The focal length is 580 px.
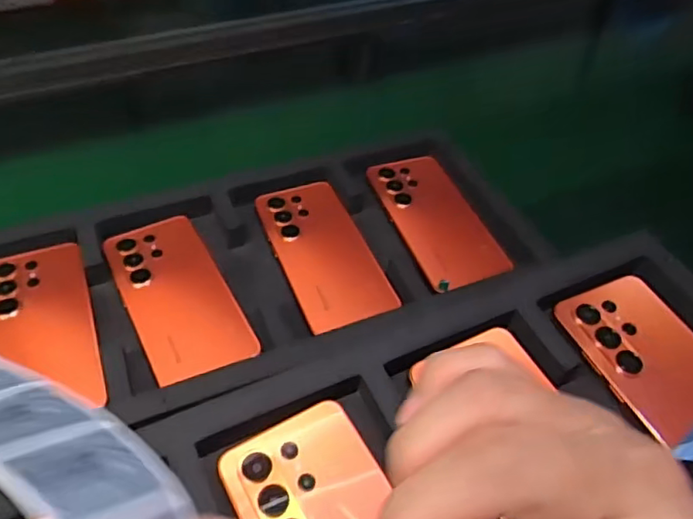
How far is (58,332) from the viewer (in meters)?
0.436

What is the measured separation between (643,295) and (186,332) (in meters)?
0.344

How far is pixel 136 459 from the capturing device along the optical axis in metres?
0.184

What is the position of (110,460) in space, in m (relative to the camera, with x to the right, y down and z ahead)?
(-0.073, 0.062, 0.178)

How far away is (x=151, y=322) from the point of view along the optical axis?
0.448 metres

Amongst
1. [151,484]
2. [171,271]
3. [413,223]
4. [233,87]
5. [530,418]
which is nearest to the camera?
[530,418]

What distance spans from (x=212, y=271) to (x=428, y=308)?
0.606ft

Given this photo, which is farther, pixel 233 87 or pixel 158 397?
pixel 233 87

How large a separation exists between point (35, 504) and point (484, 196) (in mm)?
462

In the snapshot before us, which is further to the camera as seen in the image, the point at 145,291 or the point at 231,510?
the point at 145,291

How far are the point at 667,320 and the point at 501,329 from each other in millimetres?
131

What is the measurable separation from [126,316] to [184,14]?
1.498 metres

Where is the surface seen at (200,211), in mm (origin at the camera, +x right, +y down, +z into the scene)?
(-133, -44, 531)

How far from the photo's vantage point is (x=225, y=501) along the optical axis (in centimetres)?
30.4

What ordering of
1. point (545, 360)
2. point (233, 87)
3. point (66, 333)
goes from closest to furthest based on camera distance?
point (545, 360), point (66, 333), point (233, 87)

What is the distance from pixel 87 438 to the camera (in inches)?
7.28

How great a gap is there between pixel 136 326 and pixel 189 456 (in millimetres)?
169

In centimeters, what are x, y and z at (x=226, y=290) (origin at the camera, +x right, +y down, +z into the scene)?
(-9.7, 2.5, 46.9)

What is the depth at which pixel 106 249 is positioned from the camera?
1.624 feet

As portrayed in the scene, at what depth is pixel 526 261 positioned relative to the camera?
1.573 ft

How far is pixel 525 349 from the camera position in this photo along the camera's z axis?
37.4cm

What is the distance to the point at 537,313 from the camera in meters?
0.378

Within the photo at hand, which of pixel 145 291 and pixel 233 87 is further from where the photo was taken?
pixel 233 87
